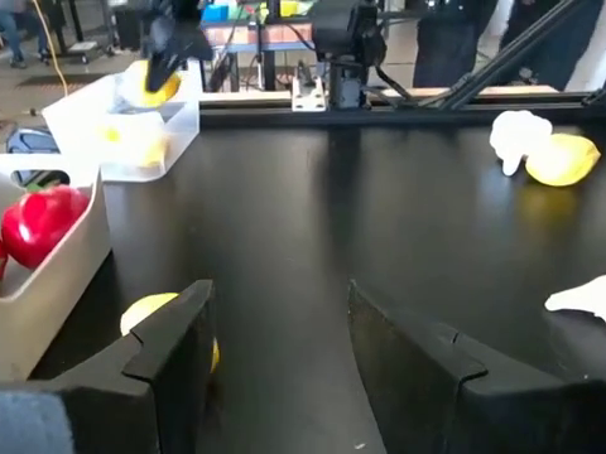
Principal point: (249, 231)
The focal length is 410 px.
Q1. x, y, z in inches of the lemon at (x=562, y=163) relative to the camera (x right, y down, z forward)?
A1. [12.0, -2.6, 15.5]

